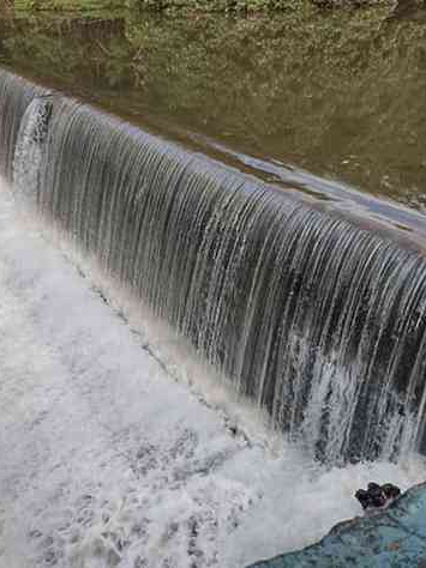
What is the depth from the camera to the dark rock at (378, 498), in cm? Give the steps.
Opposite edges: (354, 493), (401, 493)
Actual size across the view ≈ 14.4 cm
Size in the image = 401 − 354 = 47 px
Focal length ≈ 760 px
Depth = focal length × actual size / size in the image = 760 × 14.4 / 47 = 232.9 cm
